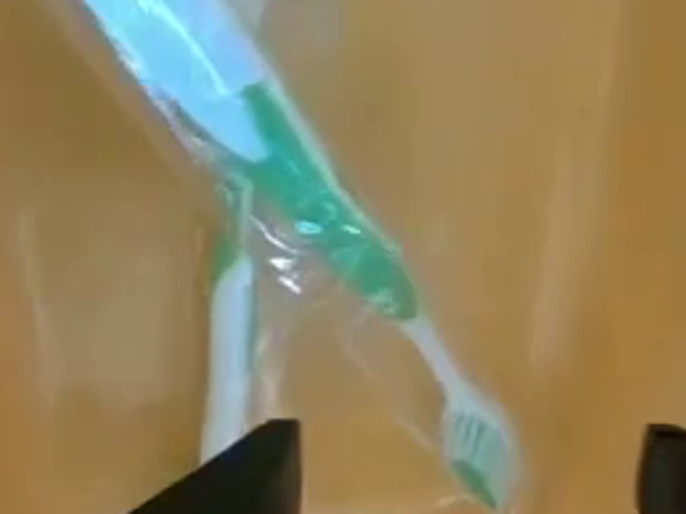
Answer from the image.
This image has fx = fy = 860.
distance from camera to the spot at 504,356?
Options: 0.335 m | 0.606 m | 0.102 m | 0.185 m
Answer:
0.185 m
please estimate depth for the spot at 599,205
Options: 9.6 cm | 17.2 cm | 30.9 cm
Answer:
17.2 cm
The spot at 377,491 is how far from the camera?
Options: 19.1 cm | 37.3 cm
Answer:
19.1 cm
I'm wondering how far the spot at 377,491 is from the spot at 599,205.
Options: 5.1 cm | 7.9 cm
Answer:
7.9 cm
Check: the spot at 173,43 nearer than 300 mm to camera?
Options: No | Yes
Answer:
Yes
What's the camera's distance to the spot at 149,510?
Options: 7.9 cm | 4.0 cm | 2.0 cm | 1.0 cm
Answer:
7.9 cm
